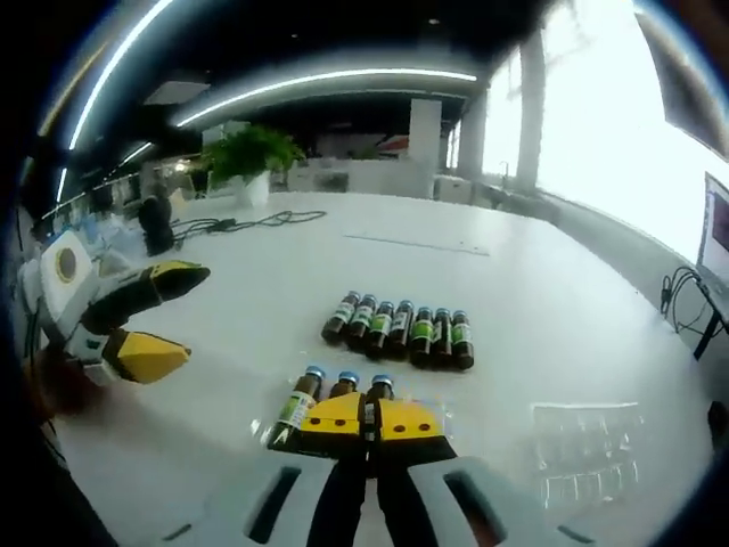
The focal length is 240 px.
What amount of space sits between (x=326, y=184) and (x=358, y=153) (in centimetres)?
110.7

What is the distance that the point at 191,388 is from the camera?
14.0cm

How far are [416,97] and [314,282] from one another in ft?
15.84

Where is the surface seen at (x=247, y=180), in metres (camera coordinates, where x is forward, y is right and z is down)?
(0.700, -0.452, -0.350)

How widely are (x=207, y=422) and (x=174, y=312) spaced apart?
174 millimetres

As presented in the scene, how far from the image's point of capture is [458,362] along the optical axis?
18.0 centimetres

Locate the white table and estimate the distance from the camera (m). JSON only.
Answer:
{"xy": [228, 331], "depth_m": 0.207}

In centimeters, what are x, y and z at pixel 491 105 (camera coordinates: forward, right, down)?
(259.3, 170.8, -262.9)

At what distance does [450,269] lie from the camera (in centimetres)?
35.3

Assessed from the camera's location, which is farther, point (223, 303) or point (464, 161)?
point (464, 161)

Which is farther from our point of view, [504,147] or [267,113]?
[267,113]

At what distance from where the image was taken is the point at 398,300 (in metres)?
0.28

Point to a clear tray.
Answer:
[448, 429]

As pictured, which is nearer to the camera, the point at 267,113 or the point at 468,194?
the point at 468,194

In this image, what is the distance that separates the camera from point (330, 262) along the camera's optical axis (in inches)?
14.06

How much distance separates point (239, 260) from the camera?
35.3 centimetres

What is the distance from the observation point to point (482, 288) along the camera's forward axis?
12.02 inches

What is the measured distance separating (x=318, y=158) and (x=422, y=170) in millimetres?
3502

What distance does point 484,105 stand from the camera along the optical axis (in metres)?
2.87
